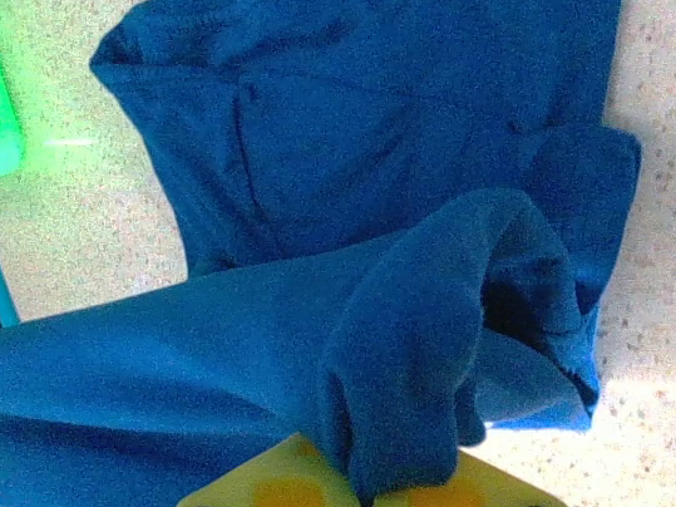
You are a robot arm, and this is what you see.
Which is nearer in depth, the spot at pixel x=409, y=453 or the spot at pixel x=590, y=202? spot at pixel x=409, y=453
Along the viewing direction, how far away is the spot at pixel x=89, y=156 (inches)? 14.9
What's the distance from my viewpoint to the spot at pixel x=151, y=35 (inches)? 10.5
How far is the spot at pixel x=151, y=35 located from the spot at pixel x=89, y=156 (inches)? 5.8
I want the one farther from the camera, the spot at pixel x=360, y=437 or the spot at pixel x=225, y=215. spot at pixel x=225, y=215
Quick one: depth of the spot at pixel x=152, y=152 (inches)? 11.9
